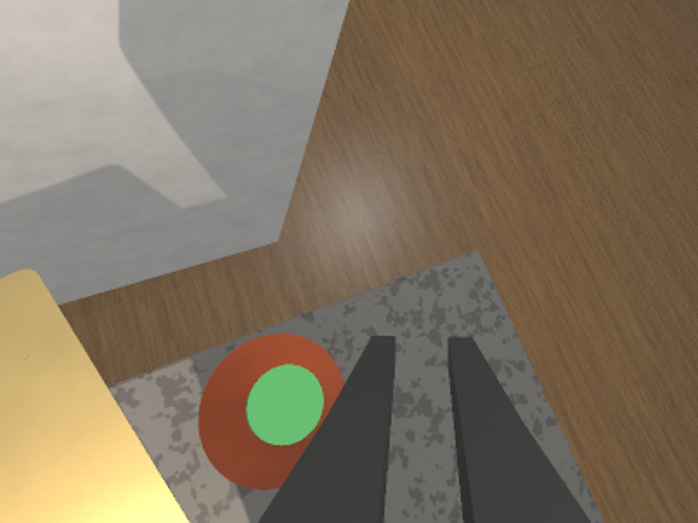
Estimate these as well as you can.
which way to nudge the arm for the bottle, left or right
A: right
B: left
B
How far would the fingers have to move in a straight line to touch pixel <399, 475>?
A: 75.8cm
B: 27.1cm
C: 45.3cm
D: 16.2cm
B
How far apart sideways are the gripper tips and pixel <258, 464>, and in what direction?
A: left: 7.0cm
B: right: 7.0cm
A
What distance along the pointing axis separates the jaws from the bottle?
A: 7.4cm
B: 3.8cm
A
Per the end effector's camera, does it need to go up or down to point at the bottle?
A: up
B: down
B
